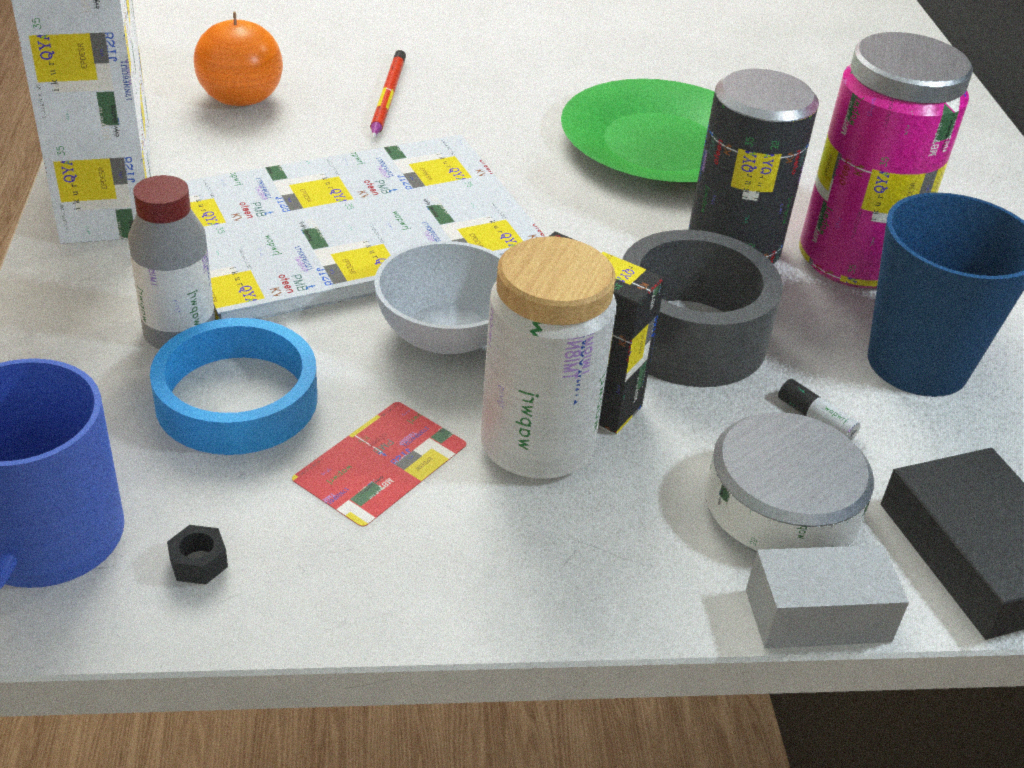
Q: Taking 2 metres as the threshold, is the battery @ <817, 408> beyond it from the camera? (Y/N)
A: N
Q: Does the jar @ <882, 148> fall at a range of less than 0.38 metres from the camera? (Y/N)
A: N
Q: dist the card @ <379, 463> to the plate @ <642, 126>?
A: ~0.430 metres
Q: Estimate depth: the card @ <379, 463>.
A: ~0.682 metres
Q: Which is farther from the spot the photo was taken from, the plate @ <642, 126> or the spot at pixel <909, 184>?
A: the plate @ <642, 126>
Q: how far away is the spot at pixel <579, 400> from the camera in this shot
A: ~0.644 metres
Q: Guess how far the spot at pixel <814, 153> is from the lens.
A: ~0.980 metres
